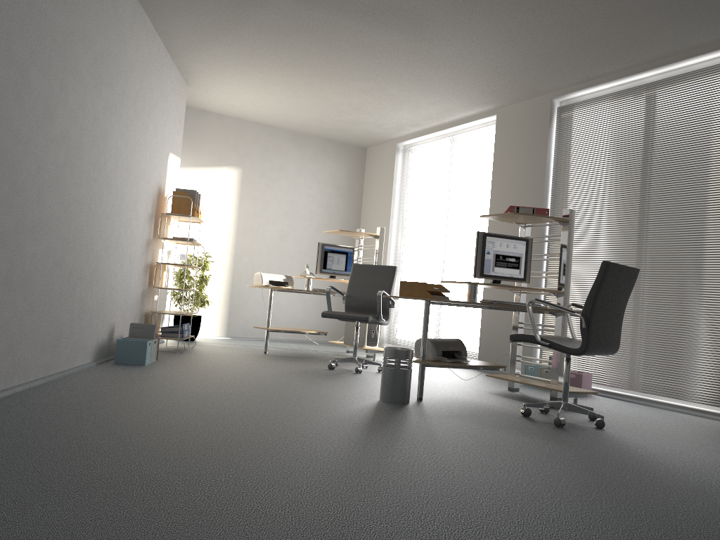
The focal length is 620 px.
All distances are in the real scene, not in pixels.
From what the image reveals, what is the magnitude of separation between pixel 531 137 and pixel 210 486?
553 cm

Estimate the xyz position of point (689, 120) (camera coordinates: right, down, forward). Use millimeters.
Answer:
(2770, -1256, 5244)

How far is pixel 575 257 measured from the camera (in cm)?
611

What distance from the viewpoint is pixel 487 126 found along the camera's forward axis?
7.40 meters

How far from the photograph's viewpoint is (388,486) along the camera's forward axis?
7.65 feet

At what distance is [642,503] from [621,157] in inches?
163

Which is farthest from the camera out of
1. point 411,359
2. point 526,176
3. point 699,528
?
point 526,176

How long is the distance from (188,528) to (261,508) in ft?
0.92

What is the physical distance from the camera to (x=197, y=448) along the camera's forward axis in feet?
8.63

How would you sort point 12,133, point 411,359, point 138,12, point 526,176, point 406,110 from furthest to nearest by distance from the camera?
point 406,110 → point 526,176 → point 138,12 → point 411,359 → point 12,133

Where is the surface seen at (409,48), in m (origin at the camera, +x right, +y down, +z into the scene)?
(0.45, -2.01, 5.66)

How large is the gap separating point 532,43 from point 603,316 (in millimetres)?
2639

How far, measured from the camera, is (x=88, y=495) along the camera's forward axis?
1964 millimetres

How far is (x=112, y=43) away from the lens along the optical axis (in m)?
4.63

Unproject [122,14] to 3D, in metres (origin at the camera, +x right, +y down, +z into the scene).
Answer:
(-1.83, -1.97, 4.81)

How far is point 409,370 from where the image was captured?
4.27m

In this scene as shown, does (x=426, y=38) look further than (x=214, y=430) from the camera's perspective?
Yes

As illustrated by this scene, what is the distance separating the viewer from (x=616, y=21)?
4821 millimetres

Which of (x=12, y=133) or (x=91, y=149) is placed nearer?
(x=12, y=133)

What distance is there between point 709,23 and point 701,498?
378 cm

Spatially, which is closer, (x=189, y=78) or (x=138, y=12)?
(x=138, y=12)

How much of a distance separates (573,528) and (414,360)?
248 cm

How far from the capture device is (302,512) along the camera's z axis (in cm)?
197
